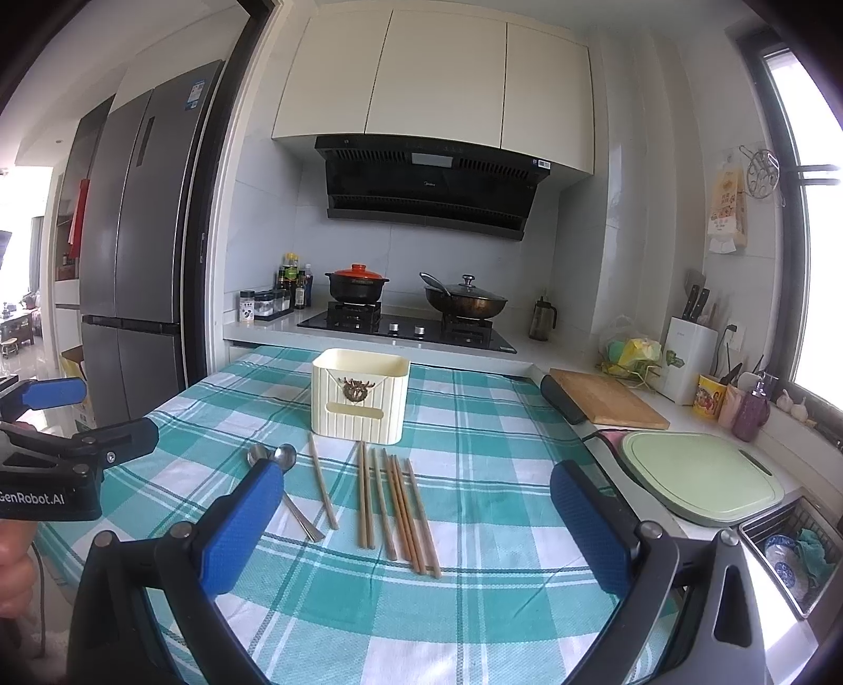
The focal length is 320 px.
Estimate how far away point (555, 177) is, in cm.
111.4
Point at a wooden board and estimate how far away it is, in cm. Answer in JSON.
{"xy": [604, 398], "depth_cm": 65.1}
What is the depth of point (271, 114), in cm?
87.0
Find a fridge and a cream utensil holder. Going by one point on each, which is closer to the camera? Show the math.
Fridge: at (147, 270), depth: about 85.5 cm
Cream utensil holder: at (358, 391), depth: about 50.9 cm
Compare the depths: 50.9 < 85.5
Closer: cream utensil holder
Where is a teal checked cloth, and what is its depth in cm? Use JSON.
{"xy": [516, 607], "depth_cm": 24.9}
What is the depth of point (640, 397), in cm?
75.1
